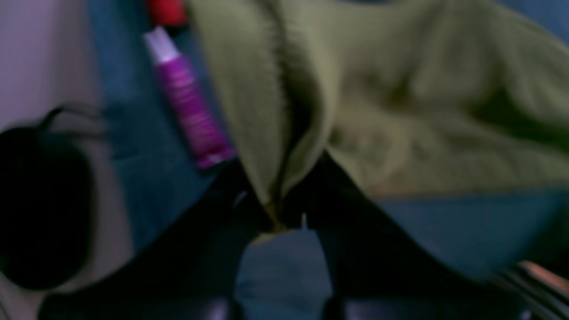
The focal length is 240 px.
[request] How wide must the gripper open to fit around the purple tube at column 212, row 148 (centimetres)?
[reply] about 1.9 centimetres
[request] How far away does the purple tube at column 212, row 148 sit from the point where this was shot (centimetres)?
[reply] about 15.8 centimetres
